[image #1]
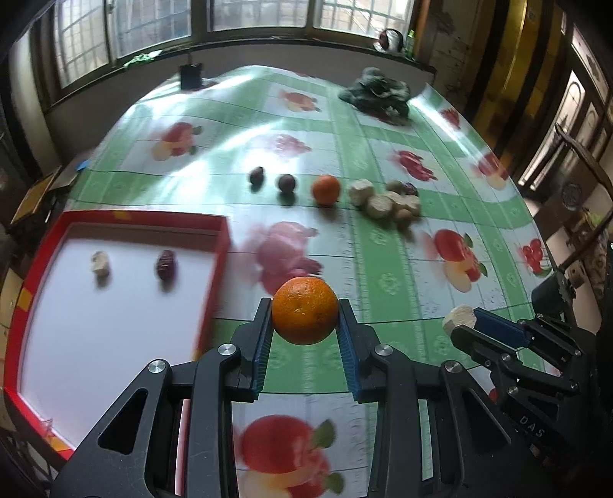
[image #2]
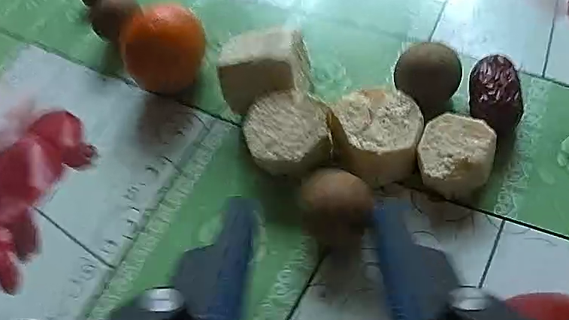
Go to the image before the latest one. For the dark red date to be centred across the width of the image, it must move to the right.
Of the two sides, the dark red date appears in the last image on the right.
